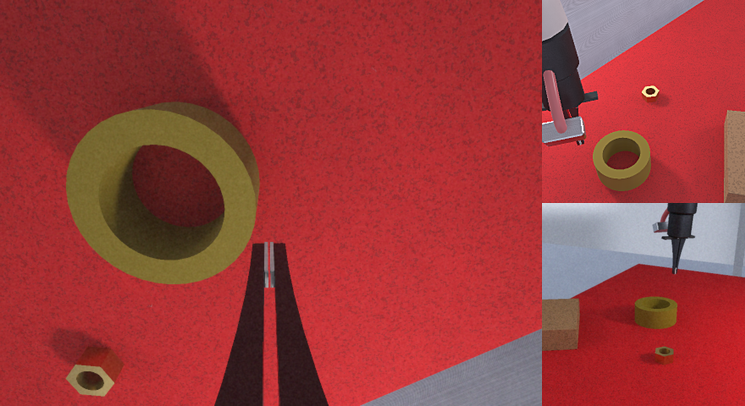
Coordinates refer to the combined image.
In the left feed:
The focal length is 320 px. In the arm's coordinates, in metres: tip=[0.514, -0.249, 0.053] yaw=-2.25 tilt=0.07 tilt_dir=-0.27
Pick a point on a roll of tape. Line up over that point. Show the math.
Roll of tape: pixel (131, 222)
Where the gripper would land: (272, 164)
Gap right in the image ≈ -0.098 m
Gap up in the image ≈ -0.033 m
Image right, in the arm's axes = (cos(yaw), sin(yaw)) = (cos(-2.25), sin(-2.25)) = (-0.628, -0.778)
Image up, in the arm's axes = (-sin(yaw), cos(yaw)) = (0.778, -0.628)
Move = gap right × image right + gap up × image up = -0.098 × (-0.628, -0.778) + (-0.033) × (0.778, -0.628) = (0.036, 0.097) m
Goal = tip + move = (0.514, -0.249) + (0.036, 0.097) = (0.550, -0.152) m
Length of the move = √(0.036² + 0.097²) = 0.103 m
Lined up to begin with (within 0.02 m)? 0.103 ≥ 0.02, so no
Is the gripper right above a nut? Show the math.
Nut: pixel (96, 364)
Where the gripper would land: (272, 164)
Gap right in the image ≈ -0.159 m
Gap up in the image ≈ -0.179 m
Image right, in the arm's axes = (cos(yaw), sin(yaw)) = (cos(-2.25), sin(-2.25)) = (-0.628, -0.778)
Image up, in the arm's axes = (-sin(yaw), cos(yaw)) = (0.778, -0.628)
Move = gap right × image right + gap up × image up = -0.159 × (-0.628, -0.778) + (-0.179) × (0.778, -0.628) = (-0.039, 0.236) m
Goal = tip + move = (0.514, -0.249) + (-0.039, 0.236) = (0.475, -0.013) m
Length of the move = √((-0.039)² + 0.236²) = 0.239 m
Lined up (within 0.02 m)? 0.239 ≥ 0.02, so no
